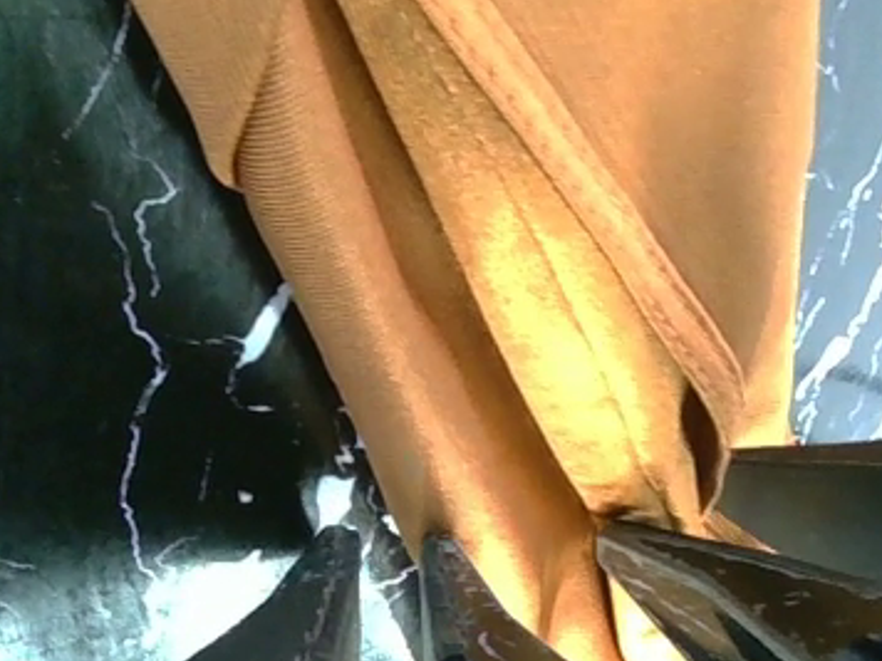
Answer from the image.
Q: Left or right: where is the large orange-brown soft cloth napkin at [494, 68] relative to the jaws? Reply in plain English.
A: Relative to my fingers, the large orange-brown soft cloth napkin is on my right.
Q: What's the distance to the large orange-brown soft cloth napkin from the camera position? No need to be exact. Reply in plain English.
A: The large orange-brown soft cloth napkin has a depth from the camera of 11 centimetres.
